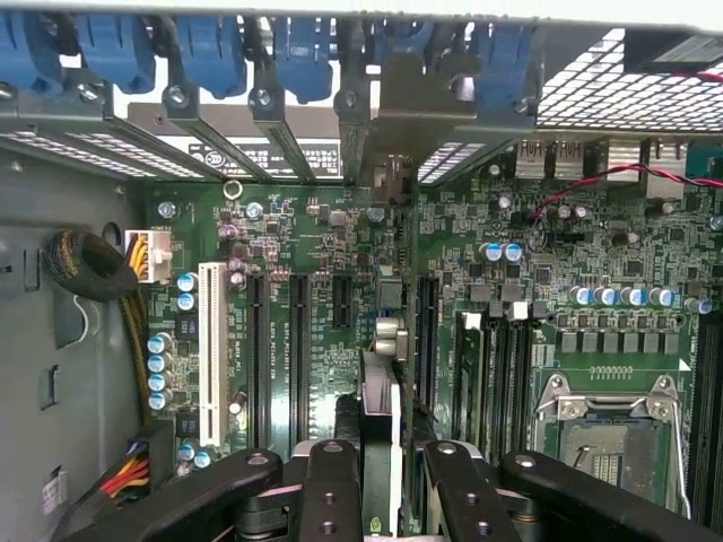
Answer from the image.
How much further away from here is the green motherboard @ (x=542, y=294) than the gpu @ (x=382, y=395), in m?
0.083
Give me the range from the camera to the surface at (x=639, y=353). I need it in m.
0.222
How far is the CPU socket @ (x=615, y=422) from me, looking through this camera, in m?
0.222
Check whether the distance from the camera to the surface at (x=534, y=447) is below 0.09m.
nope
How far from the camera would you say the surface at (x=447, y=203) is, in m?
0.216
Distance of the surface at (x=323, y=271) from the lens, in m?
0.216
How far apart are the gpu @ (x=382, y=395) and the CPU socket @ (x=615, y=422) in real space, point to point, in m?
0.154
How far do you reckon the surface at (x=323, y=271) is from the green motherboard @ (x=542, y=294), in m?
0.109
